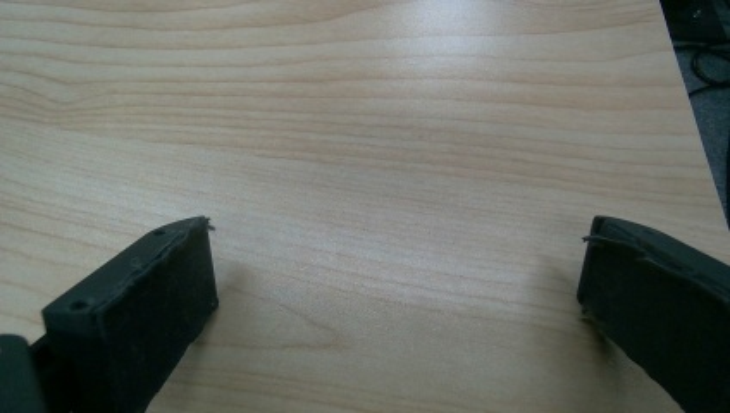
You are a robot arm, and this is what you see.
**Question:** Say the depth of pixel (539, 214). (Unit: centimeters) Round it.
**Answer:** roughly 12 cm

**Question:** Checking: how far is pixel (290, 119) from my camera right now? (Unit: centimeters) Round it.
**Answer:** roughly 13 cm

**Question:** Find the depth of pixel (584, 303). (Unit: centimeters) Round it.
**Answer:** roughly 9 cm

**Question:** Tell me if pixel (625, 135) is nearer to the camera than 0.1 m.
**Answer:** no

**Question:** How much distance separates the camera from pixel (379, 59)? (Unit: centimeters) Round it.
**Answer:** roughly 15 cm

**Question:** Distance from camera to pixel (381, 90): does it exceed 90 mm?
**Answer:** yes

